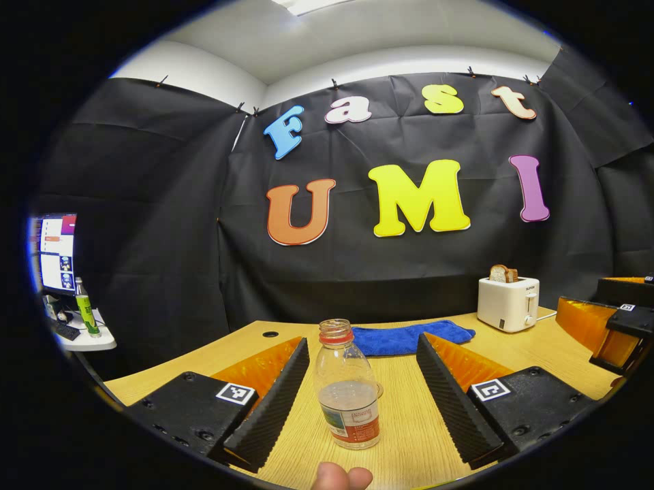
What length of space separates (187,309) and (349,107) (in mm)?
1199

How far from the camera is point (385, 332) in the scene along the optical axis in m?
0.539

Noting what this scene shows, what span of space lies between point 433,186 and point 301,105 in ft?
2.813

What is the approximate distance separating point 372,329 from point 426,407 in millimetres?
360

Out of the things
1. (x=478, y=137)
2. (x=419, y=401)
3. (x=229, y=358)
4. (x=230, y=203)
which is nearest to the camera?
(x=419, y=401)

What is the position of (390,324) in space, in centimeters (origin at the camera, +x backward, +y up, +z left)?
(-63.8, -29.5, -19.8)

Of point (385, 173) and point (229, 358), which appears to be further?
point (385, 173)

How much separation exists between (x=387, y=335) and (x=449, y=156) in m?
0.732

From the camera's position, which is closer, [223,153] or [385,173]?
[385,173]

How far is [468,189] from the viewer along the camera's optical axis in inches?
24.81

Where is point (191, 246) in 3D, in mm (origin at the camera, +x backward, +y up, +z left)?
(-776, -4, 569)

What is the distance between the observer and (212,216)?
88.4 cm

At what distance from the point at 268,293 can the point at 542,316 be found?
3.215ft

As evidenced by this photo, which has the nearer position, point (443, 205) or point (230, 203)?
point (443, 205)

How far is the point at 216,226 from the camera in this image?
2.938 ft

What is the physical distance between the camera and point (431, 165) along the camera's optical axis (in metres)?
0.671

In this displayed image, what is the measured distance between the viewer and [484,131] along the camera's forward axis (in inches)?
24.32

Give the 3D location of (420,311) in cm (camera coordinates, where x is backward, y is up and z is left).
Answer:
(-65.2, -25.6, -30.9)

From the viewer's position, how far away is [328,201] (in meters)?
0.787

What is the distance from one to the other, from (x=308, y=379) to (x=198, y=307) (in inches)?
24.90

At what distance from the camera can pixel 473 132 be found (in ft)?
2.084

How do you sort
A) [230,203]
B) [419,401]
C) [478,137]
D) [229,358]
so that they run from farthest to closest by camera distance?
[230,203], [478,137], [229,358], [419,401]

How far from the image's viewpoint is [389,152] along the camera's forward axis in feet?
2.384
